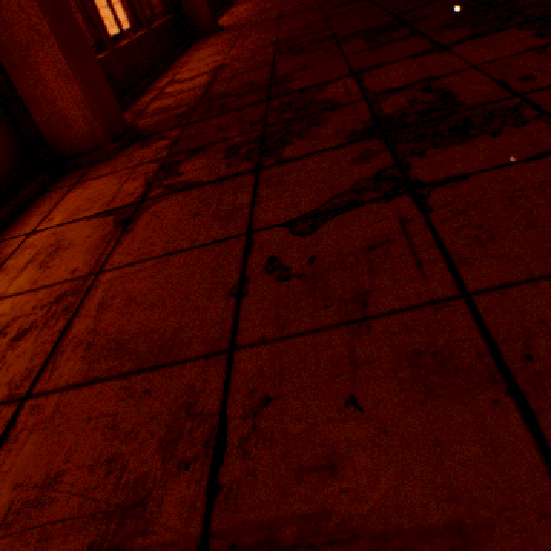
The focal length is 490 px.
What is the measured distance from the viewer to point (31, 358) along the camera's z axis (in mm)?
1460

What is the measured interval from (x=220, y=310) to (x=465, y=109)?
135 cm

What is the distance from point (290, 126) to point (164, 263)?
116 centimetres

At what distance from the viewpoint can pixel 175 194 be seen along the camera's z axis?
2.17 meters

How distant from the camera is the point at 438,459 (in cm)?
83

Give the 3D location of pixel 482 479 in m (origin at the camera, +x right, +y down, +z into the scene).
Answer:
(0.32, 0.31, 0.78)

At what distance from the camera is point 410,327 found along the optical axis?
3.53 ft

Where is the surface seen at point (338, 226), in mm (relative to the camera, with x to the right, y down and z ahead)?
(198, -159, 1512)

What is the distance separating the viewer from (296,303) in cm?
127

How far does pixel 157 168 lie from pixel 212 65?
2.78m

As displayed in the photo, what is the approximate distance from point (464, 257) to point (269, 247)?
0.59 meters

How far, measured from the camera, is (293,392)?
1040mm

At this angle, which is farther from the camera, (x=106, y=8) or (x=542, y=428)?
(x=106, y=8)

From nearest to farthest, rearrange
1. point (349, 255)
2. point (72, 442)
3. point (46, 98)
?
1. point (72, 442)
2. point (349, 255)
3. point (46, 98)

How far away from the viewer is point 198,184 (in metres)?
2.18

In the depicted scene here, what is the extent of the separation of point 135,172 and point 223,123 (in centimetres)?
63

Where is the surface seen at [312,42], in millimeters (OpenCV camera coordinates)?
(338, -2133, 4256)

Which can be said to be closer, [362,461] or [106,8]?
[362,461]

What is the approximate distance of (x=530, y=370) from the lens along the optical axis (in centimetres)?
90

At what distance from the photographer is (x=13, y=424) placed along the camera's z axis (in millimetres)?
1249

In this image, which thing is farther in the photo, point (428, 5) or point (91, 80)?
point (428, 5)

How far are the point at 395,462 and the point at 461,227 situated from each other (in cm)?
70

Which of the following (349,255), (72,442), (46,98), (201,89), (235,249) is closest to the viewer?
(72,442)
